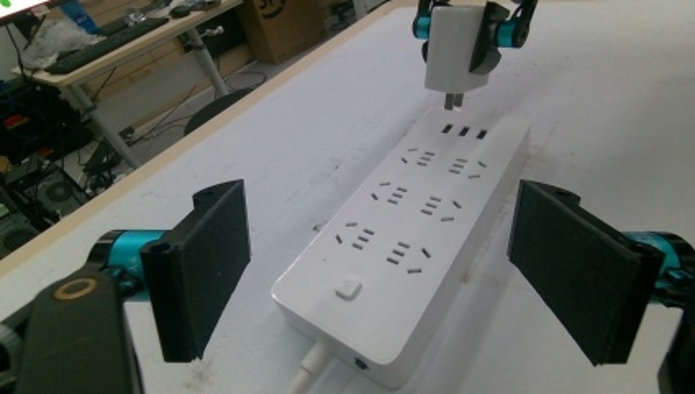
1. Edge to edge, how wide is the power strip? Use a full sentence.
The real width of the power strip is roughly 0.089 metres.
